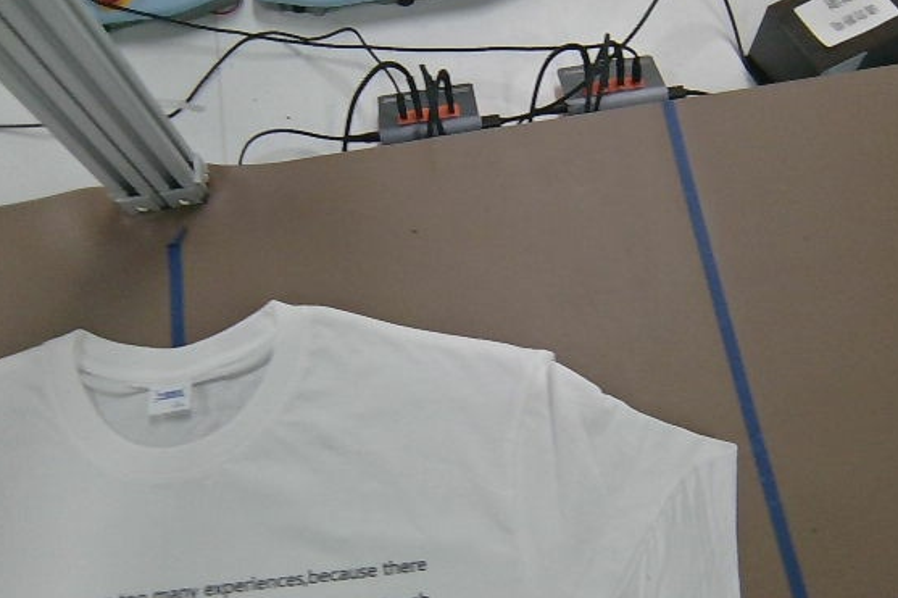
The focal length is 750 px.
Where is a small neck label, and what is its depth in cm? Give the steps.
Location: (166, 400)
Edge pixels: (149, 402), (190, 397)
Size in the image = √((190 - 149)² + (402 - 397)²) = 41 px
True size ≈ 3.0 cm
Distance = focal length · true size / size in the image = 750 · 3.0 / 41 = 54.9 cm
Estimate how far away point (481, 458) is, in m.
0.518
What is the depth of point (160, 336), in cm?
55.5
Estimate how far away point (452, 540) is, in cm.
50.2
